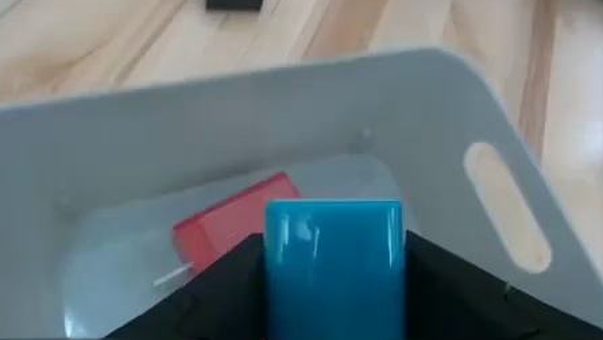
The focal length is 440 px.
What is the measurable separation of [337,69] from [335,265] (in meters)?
0.10

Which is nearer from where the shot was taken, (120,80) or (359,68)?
(359,68)

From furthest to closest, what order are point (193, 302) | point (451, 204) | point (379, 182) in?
1. point (379, 182)
2. point (451, 204)
3. point (193, 302)

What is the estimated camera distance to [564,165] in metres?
0.29

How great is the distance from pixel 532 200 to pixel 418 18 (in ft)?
0.60

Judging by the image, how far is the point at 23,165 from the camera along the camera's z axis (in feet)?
0.46

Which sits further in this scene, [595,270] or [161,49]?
[161,49]

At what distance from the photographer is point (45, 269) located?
16.5cm

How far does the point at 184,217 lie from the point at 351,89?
96mm

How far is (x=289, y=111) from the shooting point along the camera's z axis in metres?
0.18

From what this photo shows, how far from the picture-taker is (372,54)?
169 millimetres

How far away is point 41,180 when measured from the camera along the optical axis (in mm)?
153

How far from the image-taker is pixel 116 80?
22.8 cm

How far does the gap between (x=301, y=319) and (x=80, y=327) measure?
132 mm

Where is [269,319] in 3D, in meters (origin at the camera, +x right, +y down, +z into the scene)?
(-0.006, 0.030, 0.086)

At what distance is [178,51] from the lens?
246 millimetres

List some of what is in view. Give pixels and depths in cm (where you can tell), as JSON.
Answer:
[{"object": "clear-grey tray", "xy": [35, 157]}, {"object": "blue-and-white plug block", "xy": [336, 281], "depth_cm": 8.4}]

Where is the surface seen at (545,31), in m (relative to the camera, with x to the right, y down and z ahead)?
(0.191, -0.108, 0.344)
